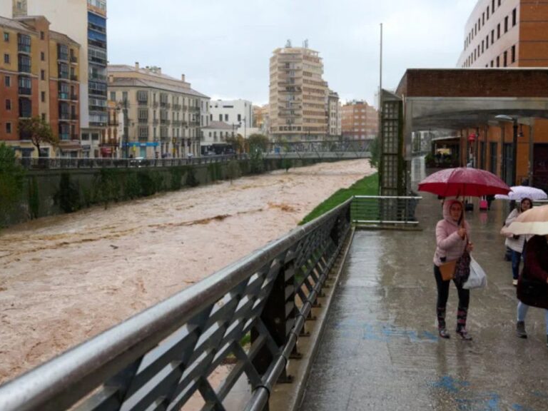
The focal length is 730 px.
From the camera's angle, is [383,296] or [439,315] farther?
[383,296]

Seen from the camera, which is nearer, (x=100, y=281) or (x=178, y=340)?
(x=178, y=340)

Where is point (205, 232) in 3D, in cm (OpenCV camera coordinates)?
(-333, 134, 3584)

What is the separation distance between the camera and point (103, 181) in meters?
56.2

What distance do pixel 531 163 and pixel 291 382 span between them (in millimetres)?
27557

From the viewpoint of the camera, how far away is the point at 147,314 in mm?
2581

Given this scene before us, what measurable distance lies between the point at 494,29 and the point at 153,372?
168ft

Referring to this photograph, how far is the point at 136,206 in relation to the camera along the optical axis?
54.2 meters

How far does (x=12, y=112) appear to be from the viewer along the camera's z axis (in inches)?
2720

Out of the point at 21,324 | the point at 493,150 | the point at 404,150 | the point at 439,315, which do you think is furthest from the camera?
the point at 493,150

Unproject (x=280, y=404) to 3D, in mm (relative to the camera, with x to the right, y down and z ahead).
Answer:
(48, 1423, 5231)

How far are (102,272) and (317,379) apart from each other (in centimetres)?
1856

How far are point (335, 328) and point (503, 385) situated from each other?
258 cm

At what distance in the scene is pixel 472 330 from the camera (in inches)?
340

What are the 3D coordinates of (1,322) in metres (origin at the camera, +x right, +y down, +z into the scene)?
(-6.52, 2.81, 17.55)

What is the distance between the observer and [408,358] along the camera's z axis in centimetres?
723

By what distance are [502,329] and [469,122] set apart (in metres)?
32.7

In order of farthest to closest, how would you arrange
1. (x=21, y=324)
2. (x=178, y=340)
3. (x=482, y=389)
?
(x=21, y=324)
(x=482, y=389)
(x=178, y=340)

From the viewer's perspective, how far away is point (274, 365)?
17.0 feet

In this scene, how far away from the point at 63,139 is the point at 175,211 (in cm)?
3456

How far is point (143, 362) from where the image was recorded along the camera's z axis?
2558mm

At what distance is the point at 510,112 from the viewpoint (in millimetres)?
26720

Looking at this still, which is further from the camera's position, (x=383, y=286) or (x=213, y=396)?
(x=383, y=286)
